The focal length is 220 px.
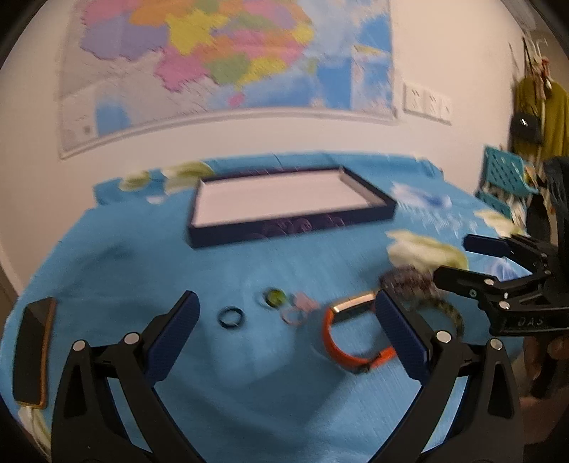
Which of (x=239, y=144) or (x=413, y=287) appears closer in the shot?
(x=413, y=287)

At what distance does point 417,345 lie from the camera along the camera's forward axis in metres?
0.06

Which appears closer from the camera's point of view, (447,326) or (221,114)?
(447,326)

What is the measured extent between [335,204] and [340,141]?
244 millimetres

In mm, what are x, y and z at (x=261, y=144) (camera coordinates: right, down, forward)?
(-56, -192, 469)

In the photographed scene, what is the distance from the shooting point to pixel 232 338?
5.96 inches

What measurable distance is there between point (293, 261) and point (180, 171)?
35.1cm

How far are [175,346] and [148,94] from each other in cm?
50.4

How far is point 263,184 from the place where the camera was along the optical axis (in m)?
0.41

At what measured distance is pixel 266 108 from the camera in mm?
429

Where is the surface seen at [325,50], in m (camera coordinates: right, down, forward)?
(0.091, -0.414, 0.376)

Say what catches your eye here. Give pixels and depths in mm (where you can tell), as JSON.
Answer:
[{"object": "green-stone ring", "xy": [273, 296]}, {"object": "teal crate", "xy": [507, 175]}, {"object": "black ring", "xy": [231, 318]}, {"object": "orange band", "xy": [347, 351]}, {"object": "phone", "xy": [34, 353]}, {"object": "dark blue tray", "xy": [386, 207], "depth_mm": 295}]

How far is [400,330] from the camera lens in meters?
0.08

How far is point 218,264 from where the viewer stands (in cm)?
22.9

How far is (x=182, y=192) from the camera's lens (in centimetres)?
39.3

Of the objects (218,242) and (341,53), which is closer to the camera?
(218,242)

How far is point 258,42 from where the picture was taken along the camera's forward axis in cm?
33.9

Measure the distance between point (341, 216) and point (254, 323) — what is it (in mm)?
178
